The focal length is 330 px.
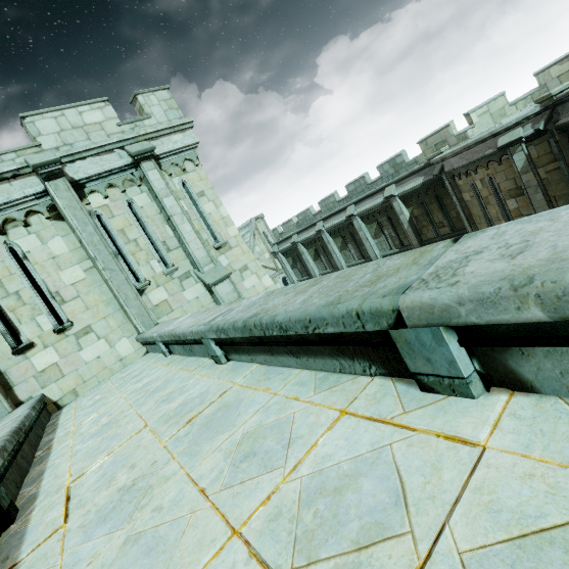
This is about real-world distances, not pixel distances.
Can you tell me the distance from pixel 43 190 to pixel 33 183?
29 centimetres

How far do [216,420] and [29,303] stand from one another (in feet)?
26.0

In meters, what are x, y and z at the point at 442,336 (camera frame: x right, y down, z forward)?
(0.72, 0.24, 1.52)

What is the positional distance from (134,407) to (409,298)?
4425 millimetres

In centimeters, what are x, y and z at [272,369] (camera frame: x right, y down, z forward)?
(-13, 84, 325)

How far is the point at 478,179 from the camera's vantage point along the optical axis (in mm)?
15439

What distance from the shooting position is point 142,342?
9.01 m

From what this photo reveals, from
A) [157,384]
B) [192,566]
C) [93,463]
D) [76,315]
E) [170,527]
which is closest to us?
[192,566]

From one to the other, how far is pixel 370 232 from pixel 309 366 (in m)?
23.0

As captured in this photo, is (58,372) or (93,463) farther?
(58,372)

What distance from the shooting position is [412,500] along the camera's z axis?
1.29 metres

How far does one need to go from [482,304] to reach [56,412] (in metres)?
9.72

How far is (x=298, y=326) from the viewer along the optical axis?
2.36 m

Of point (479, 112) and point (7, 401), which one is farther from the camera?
point (479, 112)

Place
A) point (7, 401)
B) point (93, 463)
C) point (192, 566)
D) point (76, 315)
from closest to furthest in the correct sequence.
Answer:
point (192, 566)
point (93, 463)
point (7, 401)
point (76, 315)

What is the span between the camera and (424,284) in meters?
1.61

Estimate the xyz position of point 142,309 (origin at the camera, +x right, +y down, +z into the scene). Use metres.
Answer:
(-3.96, 0.68, 8.96)

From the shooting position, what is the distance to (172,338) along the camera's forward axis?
563 centimetres

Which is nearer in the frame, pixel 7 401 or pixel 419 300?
pixel 419 300

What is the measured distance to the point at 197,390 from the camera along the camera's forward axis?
3771mm

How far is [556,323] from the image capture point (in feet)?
3.95

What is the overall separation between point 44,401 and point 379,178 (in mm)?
24923

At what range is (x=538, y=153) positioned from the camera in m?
13.2
